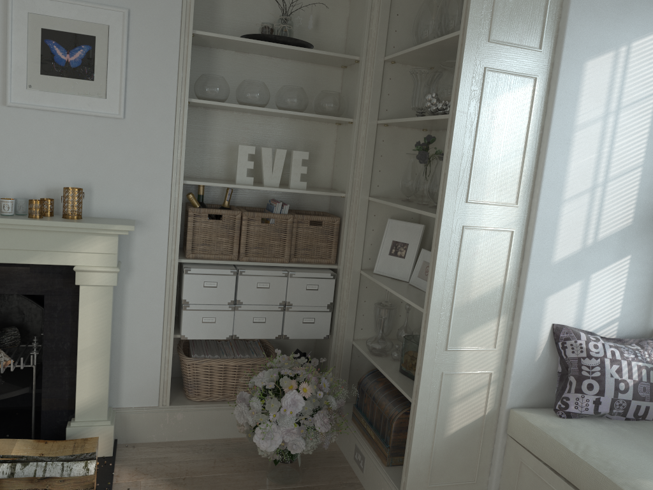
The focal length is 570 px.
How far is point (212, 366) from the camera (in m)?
3.180
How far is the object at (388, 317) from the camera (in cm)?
315.1
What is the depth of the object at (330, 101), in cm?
315.8
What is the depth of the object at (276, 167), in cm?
310.1
